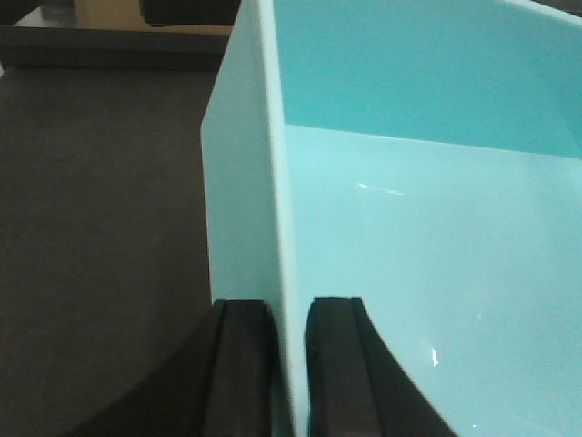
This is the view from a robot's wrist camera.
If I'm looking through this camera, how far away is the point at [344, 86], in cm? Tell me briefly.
Along the camera's viewing axis, the point at [344, 86] is 21.7cm out.
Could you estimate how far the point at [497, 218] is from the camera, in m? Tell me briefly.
The distance from the camera to the point at [497, 218] is 0.265m.
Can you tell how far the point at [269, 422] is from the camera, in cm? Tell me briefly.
In camera coordinates, the point at [269, 422] has a depth of 7.4cm.
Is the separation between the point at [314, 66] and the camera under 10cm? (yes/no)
No
